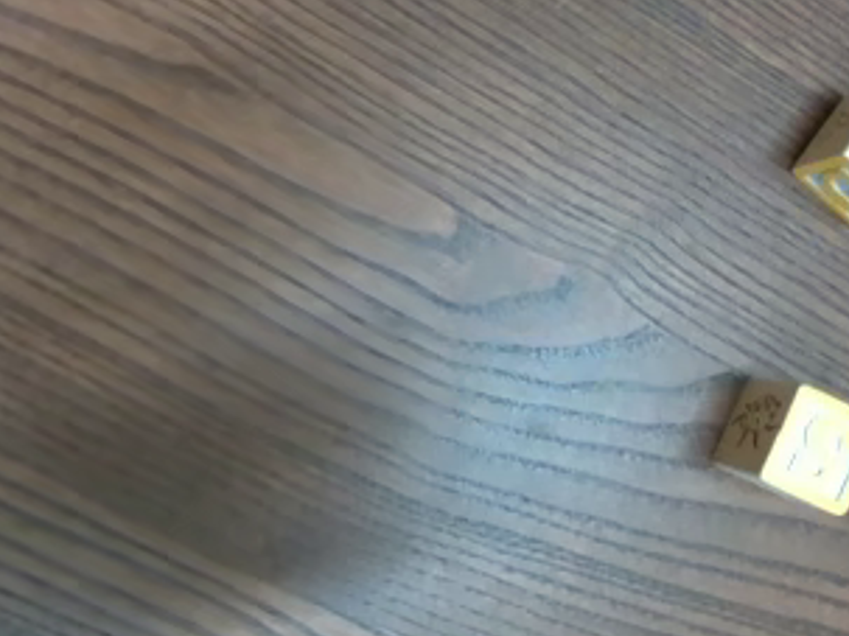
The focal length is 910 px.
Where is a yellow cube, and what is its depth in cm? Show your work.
Position in the image: (802, 444)
Edges: (778, 492), (821, 391)
Size in pixels = sqrt((821 - 778)^2 + (492 - 391)^2) = 110 px
Real size: about 3.1 cm
Distance from the camera = focal length * real size / size in pixels = 910 * 3.1 / 110 = 25.6 cm
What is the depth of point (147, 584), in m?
0.262
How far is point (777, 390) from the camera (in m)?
0.270
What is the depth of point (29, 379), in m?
0.252
